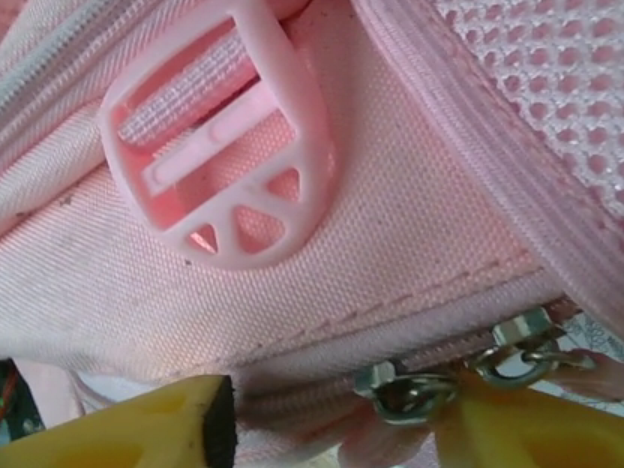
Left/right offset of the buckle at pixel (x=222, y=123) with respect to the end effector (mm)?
15 mm left.
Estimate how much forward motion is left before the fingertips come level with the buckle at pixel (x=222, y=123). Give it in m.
0.007 m.
